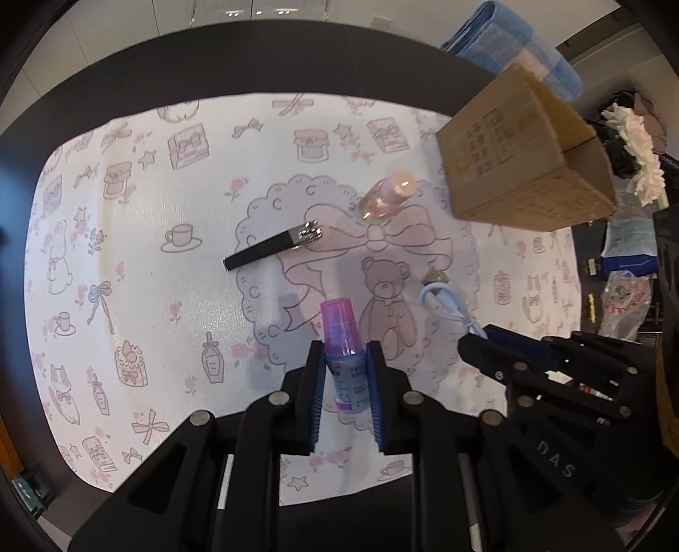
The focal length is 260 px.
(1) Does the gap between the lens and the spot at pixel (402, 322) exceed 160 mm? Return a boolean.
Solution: True
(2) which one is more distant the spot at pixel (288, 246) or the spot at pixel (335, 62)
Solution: spot at pixel (335, 62)
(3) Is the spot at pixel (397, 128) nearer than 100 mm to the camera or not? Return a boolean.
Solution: False
